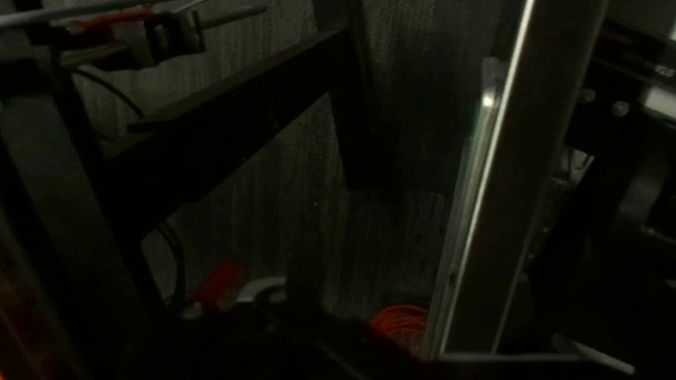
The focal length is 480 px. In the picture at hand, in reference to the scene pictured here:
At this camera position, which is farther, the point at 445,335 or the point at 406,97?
the point at 406,97

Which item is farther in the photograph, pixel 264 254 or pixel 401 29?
pixel 264 254

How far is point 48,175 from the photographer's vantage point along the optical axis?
0.819 ft

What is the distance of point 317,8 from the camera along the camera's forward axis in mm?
922

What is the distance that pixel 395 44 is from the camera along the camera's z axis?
99.3 centimetres

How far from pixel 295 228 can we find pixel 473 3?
2.247 ft

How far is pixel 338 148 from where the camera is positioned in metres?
1.051

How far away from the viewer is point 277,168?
1.191 meters

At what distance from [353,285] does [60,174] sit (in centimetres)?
109.9

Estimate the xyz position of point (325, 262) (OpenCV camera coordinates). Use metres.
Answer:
(-0.031, 0.193, 1.285)

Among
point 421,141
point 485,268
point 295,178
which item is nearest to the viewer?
point 485,268

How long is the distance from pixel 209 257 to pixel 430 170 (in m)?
0.685

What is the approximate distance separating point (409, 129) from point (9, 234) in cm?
88.8

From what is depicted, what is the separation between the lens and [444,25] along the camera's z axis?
956 millimetres

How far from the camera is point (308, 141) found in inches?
44.78

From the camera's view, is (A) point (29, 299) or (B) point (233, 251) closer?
(A) point (29, 299)

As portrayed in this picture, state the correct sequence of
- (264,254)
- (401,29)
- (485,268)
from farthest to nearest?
(264,254) > (401,29) > (485,268)

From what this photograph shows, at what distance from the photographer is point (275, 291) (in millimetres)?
118

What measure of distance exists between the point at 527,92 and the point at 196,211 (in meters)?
1.277

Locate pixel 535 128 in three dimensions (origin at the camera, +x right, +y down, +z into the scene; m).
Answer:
(0.054, -0.017, 0.130)

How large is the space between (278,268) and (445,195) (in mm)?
511

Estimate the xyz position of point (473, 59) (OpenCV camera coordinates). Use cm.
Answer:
(27.9, -26.8, 97.3)

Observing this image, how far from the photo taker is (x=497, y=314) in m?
0.157
